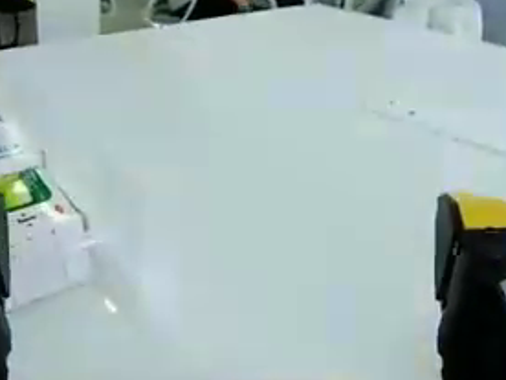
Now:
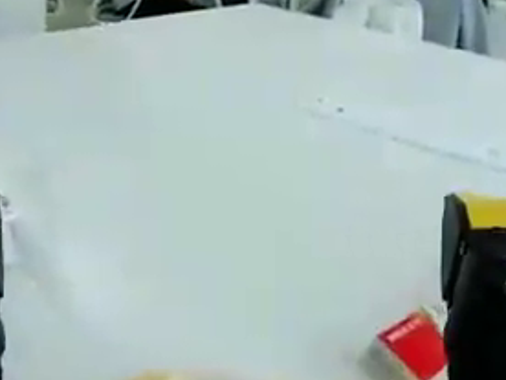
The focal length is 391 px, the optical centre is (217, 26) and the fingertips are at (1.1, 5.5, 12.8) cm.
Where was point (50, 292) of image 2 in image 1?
[126, 307]
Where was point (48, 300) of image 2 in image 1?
[124, 315]
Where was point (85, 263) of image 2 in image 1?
[152, 274]
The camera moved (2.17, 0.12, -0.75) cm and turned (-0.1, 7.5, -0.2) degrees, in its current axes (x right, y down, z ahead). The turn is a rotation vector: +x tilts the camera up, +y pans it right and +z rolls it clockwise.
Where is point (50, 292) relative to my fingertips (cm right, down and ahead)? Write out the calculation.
Same point in image 1: (126, 307)
Lens distortion: too large to triangulate
Depth ≈ 17.0 cm
Right of the camera ≈ -9.6 cm
Down from the camera ≈ 15.3 cm
From the fingertips = (right, down, depth) − fingertips = (-9.6, 15.3, 17.0) − (1.1, 5.5, 12.8) = (-10.7, 9.8, 4.2) cm
Is that point where the fingertips would close? no
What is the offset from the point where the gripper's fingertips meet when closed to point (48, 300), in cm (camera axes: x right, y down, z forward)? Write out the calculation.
Same point in image 1: (124, 315)
Lens distortion: too large to triangulate
Depth ≈ 16.4 cm
Right of the camera ≈ -9.5 cm
Down from the camera ≈ 15.4 cm
From the fingertips = (right, down, depth) − fingertips = (-9.5, 15.4, 16.4) − (1.1, 5.5, 12.8) = (-10.6, 9.9, 3.6) cm
Is that point where the fingertips would close? no
